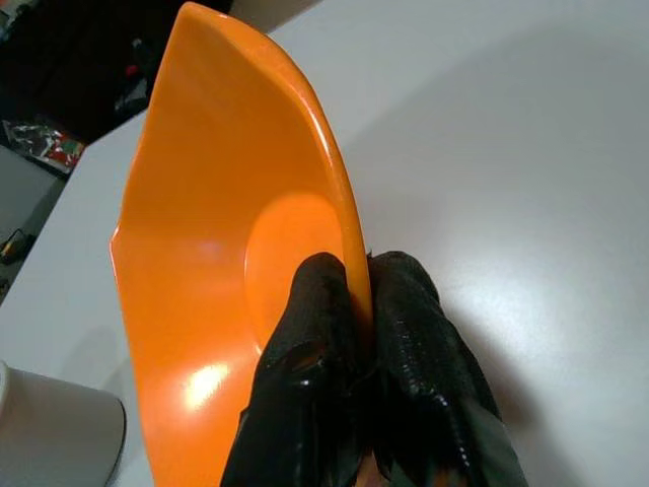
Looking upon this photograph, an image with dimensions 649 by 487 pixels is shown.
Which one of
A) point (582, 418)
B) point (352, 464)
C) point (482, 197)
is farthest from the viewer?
point (482, 197)

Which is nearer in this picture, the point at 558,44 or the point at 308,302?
the point at 308,302

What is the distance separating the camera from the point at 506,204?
0.728 ft

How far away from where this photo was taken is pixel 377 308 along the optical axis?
0.072 metres

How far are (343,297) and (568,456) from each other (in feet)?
0.464

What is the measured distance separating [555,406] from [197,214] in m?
0.180

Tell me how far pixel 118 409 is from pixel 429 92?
13.94 inches

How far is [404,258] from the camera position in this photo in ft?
0.273

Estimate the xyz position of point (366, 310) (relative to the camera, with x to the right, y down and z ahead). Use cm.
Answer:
(0.7, 1.3, 7.4)

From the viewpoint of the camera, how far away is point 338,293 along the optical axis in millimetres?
74

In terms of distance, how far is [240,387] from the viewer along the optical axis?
0.194 metres

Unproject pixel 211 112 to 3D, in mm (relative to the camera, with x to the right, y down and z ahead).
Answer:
(-43, -48, 155)

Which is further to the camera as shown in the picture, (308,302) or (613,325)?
(613,325)

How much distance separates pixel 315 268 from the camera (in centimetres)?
8.0

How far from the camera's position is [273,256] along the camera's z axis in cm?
18.4

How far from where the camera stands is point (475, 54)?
0.944 ft

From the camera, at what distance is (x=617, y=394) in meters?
0.156

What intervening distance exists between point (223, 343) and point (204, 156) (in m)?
0.091

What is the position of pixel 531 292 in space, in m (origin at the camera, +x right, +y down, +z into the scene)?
(0.097, 0.025, 0.192)

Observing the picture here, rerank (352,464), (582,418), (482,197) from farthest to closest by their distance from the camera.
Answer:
(482,197)
(582,418)
(352,464)

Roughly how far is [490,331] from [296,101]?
0.156m

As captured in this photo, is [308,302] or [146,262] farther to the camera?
[146,262]

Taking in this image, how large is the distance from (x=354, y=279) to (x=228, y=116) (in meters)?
0.101
